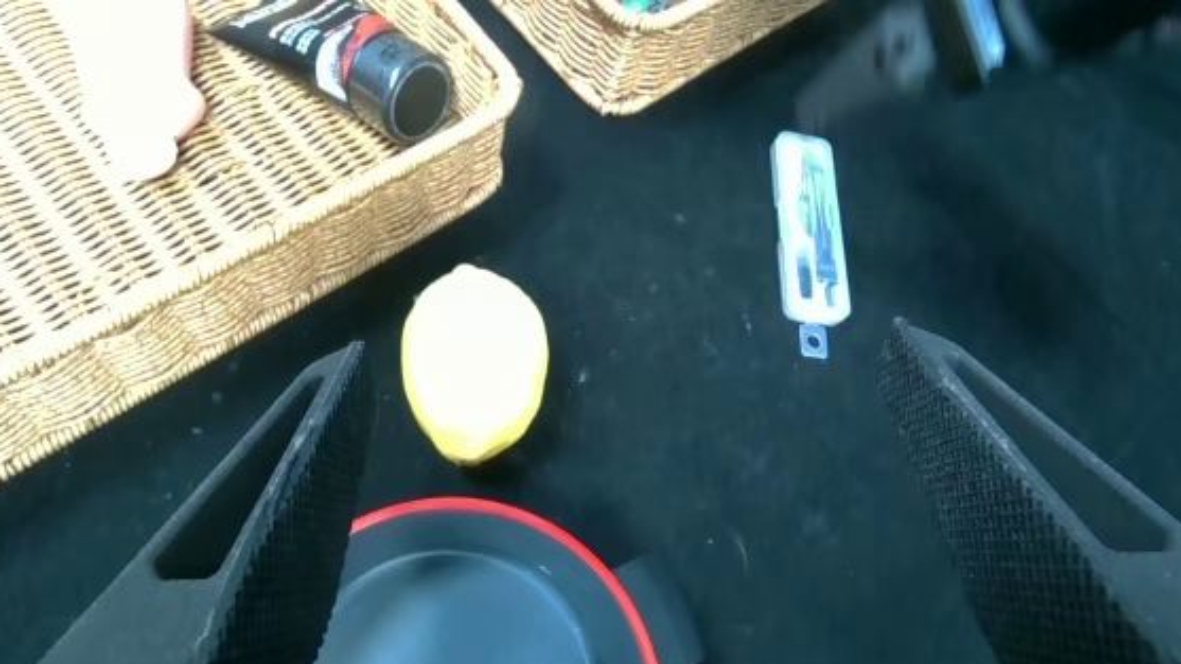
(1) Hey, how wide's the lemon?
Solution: 0.062 meters.
